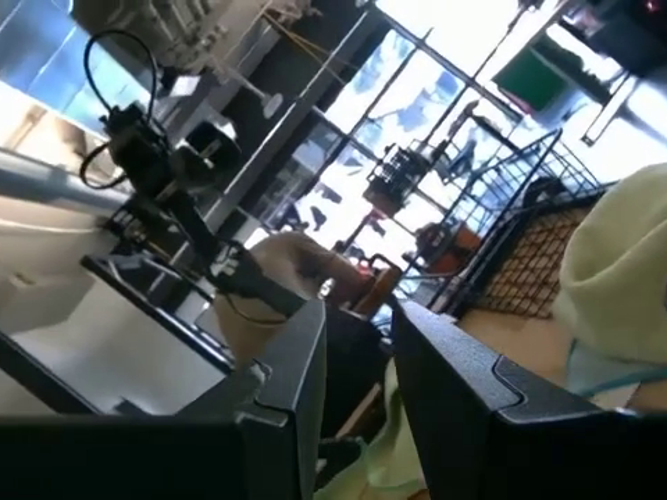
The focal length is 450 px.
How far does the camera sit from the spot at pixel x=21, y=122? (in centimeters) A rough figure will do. 273 cm
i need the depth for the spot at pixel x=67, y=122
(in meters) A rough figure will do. 3.21 m
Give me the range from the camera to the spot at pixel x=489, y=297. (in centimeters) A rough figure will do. 72 cm
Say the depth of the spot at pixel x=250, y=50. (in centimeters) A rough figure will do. 456 cm
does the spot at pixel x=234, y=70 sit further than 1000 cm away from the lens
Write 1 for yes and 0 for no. 0
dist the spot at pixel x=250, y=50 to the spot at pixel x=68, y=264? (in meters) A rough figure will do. 2.70 m
